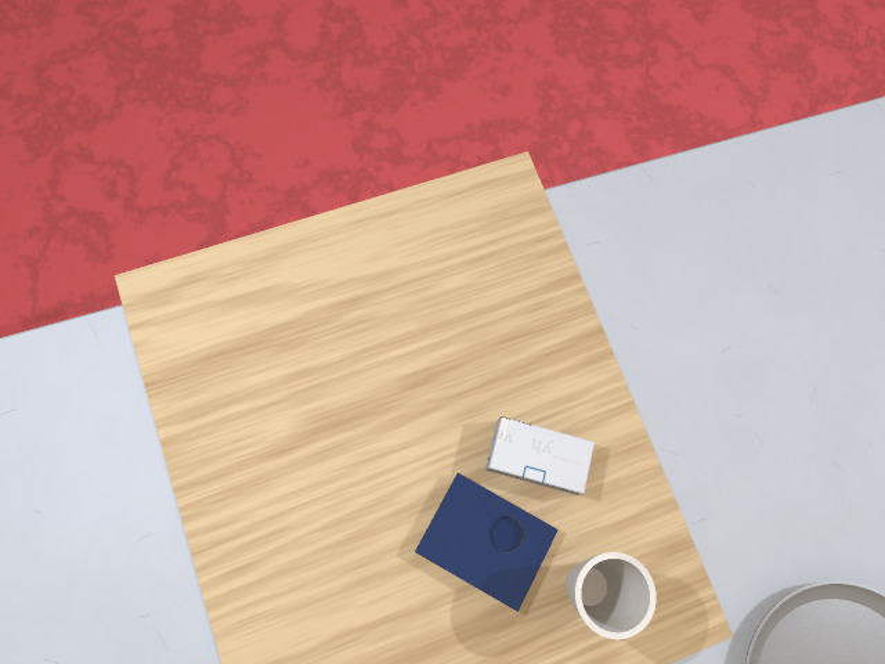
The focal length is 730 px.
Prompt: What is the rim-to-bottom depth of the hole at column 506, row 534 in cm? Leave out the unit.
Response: 0.7

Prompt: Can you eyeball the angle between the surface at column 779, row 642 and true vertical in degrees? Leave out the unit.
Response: 90

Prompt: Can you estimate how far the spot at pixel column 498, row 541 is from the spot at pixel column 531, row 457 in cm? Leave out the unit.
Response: 7.0

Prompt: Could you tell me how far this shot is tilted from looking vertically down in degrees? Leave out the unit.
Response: 15

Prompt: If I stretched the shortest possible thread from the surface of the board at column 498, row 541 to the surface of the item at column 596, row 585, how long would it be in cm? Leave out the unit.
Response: 2.2

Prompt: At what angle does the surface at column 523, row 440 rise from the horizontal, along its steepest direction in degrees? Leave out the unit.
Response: 0

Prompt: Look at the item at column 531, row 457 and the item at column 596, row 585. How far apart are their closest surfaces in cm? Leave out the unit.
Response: 4.6

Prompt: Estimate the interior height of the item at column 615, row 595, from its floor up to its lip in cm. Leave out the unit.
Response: 6.6

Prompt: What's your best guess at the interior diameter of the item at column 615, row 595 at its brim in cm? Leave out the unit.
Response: 4.8

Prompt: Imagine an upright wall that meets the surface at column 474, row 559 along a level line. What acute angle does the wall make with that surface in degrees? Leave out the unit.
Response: 90

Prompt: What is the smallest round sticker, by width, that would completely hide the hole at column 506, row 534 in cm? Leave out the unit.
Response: 2.7

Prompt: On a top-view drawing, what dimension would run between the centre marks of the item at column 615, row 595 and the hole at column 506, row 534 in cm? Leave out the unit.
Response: 7.6

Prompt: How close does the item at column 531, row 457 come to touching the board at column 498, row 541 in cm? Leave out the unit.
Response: 1.3

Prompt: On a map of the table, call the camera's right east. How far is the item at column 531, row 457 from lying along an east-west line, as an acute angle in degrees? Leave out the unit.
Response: 15

